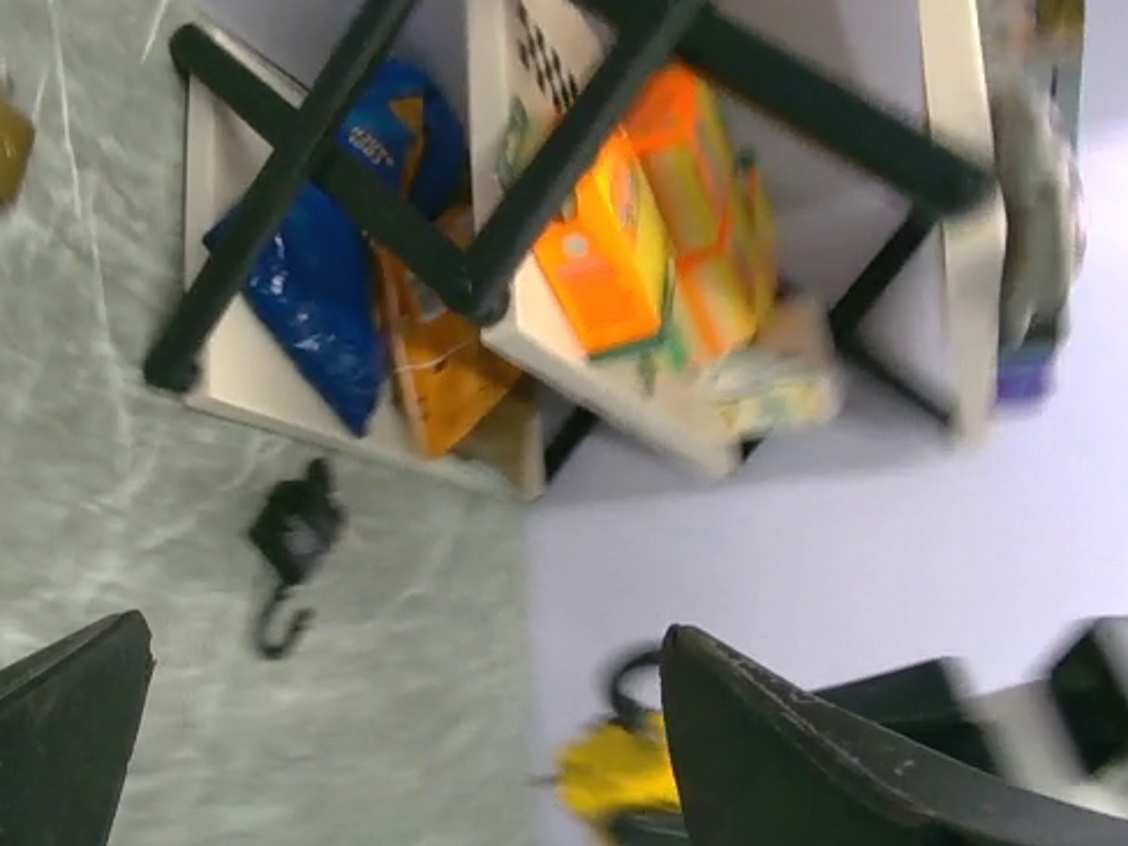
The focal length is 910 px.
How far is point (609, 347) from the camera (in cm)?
50.2
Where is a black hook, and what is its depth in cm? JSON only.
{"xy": [273, 648], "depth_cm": 60.7}
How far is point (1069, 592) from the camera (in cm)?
71.9
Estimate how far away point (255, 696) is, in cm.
58.9
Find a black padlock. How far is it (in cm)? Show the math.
Position in the image: (299, 521)
Edge pixels: (256, 646), (318, 460)
Span in pixels = sqrt((318 - 256)^2 + (646 - 460)^2) = 196 px
True span ≈ 14.2 cm
Depth = focal length * true span / span in pixels = 910 * 14.2 / 196 = 65.9 cm
